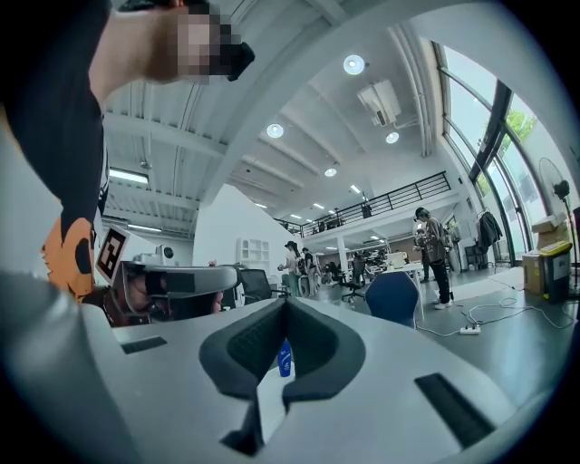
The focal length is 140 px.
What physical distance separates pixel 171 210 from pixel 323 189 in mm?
7634

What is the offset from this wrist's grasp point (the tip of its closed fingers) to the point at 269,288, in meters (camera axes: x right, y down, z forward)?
(-0.276, 0.859, 1.869)

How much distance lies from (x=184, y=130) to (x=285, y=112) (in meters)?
4.127

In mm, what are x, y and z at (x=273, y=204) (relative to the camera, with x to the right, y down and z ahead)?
(-1090, -1767, 9810)

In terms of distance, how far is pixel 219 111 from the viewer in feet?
3.926

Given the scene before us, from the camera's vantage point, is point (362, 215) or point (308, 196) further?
point (308, 196)

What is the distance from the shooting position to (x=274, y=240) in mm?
4710

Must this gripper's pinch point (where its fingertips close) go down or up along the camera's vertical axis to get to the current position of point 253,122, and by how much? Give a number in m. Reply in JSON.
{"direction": "up", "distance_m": 1.156}

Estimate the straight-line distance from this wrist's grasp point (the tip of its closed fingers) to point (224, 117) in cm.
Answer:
197.2

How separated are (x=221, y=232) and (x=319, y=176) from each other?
648.9 centimetres

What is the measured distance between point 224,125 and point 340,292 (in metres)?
5.194

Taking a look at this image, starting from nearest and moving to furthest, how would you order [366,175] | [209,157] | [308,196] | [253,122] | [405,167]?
[253,122] < [209,157] < [405,167] < [366,175] < [308,196]

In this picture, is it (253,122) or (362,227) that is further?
(362,227)

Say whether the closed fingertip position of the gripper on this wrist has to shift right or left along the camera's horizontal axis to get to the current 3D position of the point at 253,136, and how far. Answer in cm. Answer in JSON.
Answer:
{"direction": "left", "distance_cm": 39.0}

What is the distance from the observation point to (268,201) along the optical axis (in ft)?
31.270

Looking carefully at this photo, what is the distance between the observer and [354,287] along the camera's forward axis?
3.020 metres

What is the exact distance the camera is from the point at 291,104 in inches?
146.34

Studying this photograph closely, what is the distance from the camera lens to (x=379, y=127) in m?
4.102

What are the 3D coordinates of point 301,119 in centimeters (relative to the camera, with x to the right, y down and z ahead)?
(48.6, -407.0, 429.2)

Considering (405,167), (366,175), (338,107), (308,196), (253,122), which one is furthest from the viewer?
(308,196)

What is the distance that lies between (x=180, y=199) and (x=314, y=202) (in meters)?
7.313

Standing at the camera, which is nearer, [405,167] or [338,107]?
[338,107]

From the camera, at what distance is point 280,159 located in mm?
6402

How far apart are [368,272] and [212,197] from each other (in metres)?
3.965

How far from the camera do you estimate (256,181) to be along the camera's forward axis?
7730mm

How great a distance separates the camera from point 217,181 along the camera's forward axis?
207.8 centimetres

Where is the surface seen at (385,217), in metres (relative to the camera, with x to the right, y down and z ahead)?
(4.091, -0.451, 5.056)
